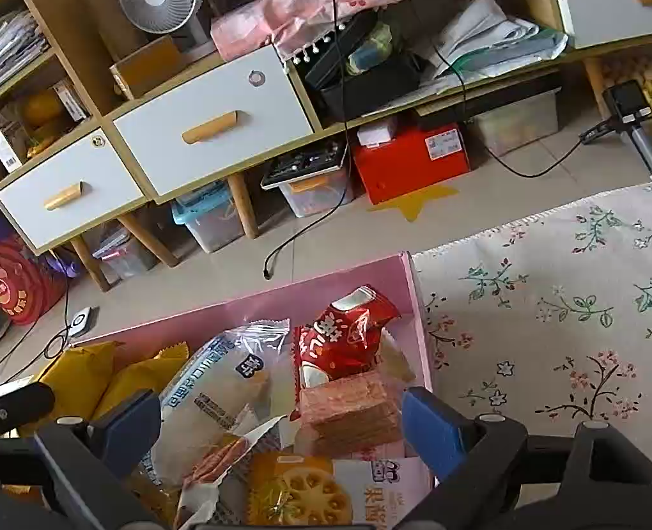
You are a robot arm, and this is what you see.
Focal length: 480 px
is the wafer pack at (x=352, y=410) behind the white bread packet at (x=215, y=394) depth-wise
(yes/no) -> no
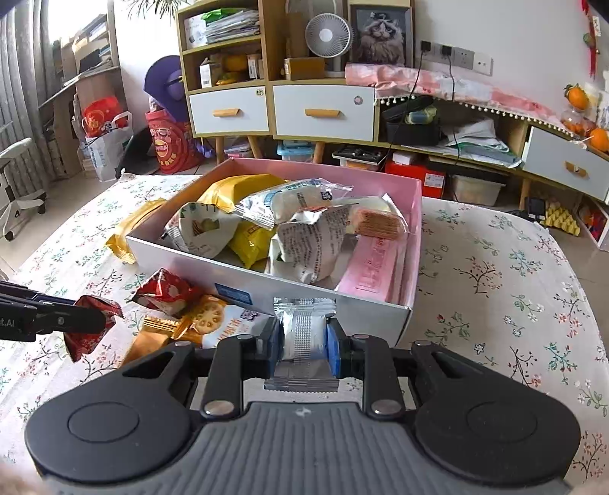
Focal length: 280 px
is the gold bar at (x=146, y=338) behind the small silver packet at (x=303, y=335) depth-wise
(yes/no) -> yes
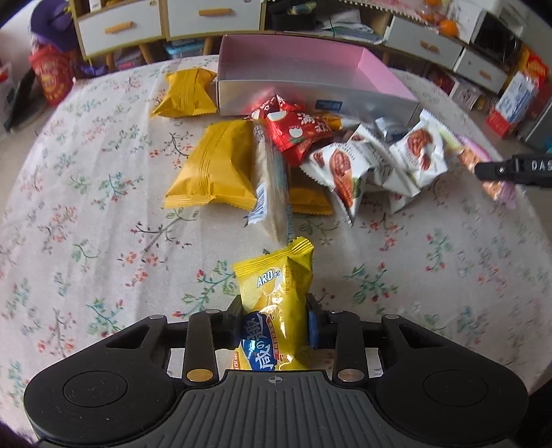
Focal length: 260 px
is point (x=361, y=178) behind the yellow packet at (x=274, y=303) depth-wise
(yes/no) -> yes
